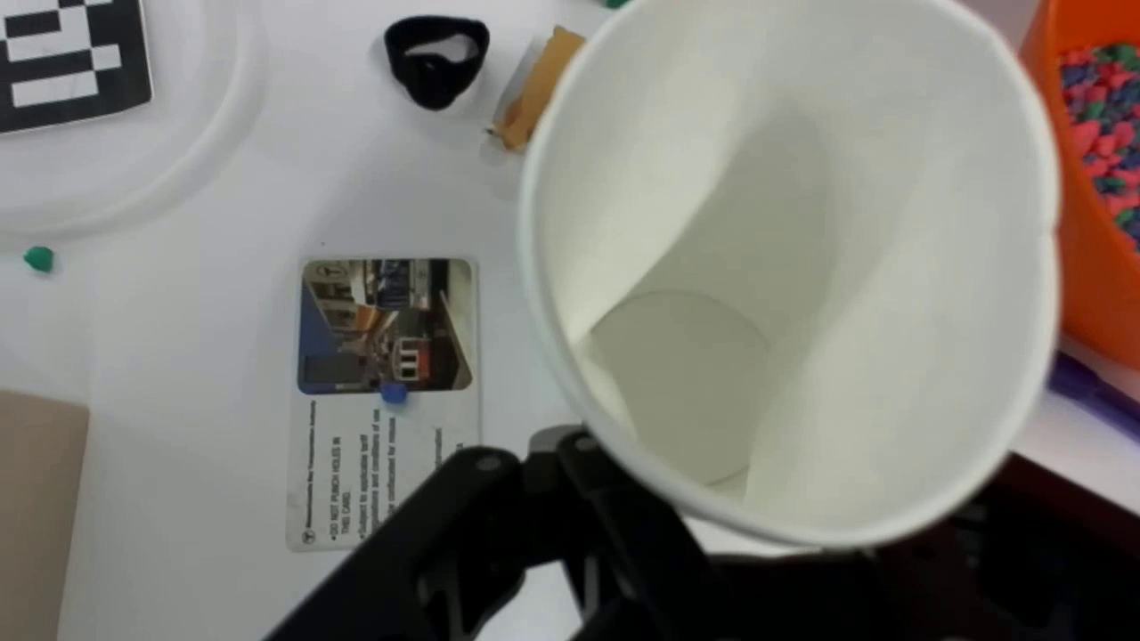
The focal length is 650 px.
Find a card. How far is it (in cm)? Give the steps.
Position in the image: (386, 390)
Endpoints: (293, 404), (478, 404)
Size in pixels = 478 − 293 = 185 px
Real size ≈ 5.2 cm
Distance from the camera = focal length × real size / size in pixels = 650 × 5.2 / 185 = 18.3 cm
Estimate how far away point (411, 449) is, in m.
0.185
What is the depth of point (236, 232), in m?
0.194
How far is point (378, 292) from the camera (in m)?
0.194
